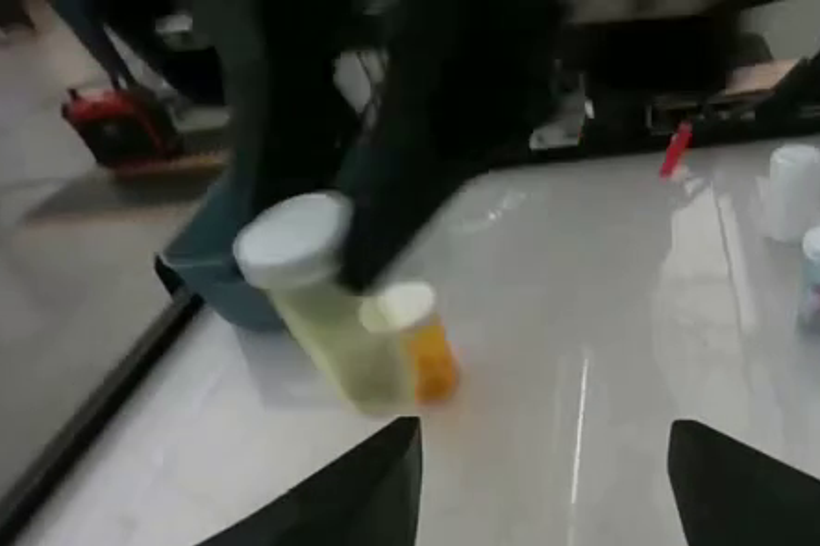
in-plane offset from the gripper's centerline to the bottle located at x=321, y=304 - 5.1 cm to the left and 1.4 cm up
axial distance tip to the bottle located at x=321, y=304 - 4.0 cm
